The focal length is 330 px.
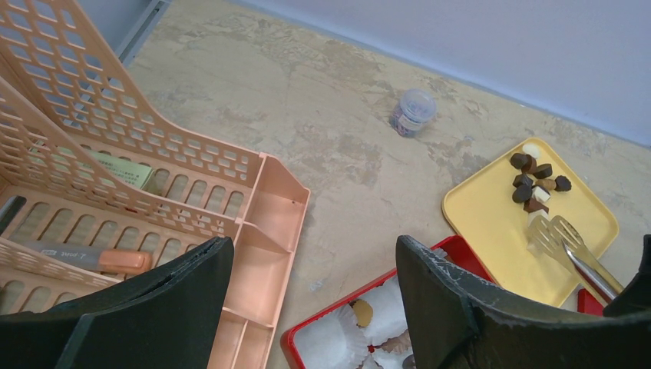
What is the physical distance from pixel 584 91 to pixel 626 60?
0.082m

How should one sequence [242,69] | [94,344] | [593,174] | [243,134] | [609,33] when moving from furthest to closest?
[593,174], [609,33], [242,69], [243,134], [94,344]

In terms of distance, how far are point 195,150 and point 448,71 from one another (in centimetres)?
54.0

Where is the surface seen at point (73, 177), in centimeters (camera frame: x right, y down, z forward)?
(-24.4, -0.9, 31.0)

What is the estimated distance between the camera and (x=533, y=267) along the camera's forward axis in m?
0.494

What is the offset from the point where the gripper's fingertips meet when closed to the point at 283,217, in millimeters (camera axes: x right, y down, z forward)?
(-52, 13, 274)

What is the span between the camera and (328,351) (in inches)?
14.24

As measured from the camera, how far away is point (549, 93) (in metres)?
0.687

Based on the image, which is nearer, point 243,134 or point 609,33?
point 243,134

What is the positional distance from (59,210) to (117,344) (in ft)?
1.257

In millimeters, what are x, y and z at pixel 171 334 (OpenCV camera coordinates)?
(-44, 40, 90)

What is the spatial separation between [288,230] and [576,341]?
0.382 meters

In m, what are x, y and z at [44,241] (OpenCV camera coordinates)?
(-0.293, 0.055, 0.335)

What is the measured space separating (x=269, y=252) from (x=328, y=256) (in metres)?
0.080

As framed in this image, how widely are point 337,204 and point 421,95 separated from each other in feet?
0.744

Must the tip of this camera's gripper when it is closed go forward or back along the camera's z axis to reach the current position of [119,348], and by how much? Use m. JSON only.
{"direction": "back", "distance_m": 0.081}

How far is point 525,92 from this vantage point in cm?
69.4

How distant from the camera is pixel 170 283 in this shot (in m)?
0.090

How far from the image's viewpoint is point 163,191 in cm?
39.6

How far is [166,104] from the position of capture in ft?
1.492

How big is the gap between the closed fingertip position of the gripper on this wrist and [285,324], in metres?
0.258

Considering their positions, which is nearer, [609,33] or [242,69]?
[242,69]

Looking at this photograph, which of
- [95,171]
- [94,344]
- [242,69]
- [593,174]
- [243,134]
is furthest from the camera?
[593,174]

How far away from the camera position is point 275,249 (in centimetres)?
36.9

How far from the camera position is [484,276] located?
0.400 metres

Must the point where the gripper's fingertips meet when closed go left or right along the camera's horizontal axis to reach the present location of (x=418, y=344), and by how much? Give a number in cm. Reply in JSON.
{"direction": "right", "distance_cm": 3.8}
